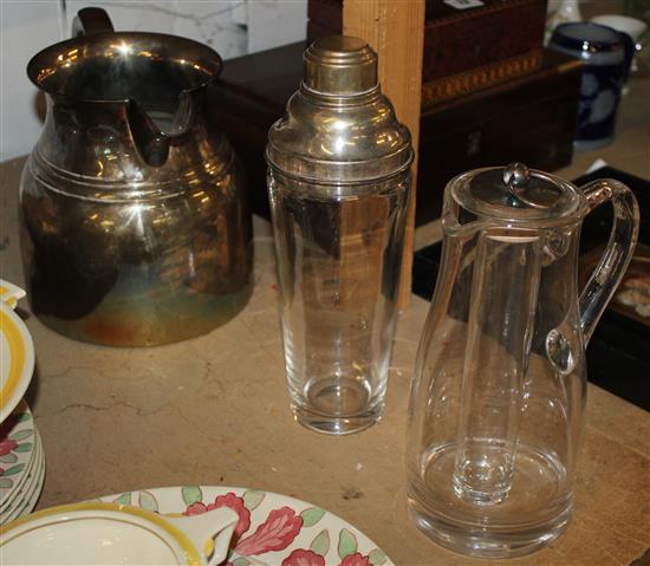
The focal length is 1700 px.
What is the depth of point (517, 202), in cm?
93.1
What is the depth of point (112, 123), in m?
1.087
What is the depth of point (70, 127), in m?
1.102
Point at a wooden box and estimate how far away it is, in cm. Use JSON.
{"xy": [443, 128], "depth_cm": 130.9}
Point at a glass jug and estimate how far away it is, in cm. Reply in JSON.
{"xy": [509, 358], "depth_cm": 97.9}
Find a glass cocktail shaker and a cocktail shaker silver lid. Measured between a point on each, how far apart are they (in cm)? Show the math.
Glass cocktail shaker: pixel (337, 234), depth: about 108.0 cm
Cocktail shaker silver lid: pixel (339, 119), depth: about 101.2 cm
Gap in the image plane: about 6.6 cm
Depth gap = 108.0 - 101.2 = 6.8 cm
Distance = sqrt(gap in the image plane^2 + depth gap^2) = sqrt(6.6^2 + 6.8^2) = 9.5 cm
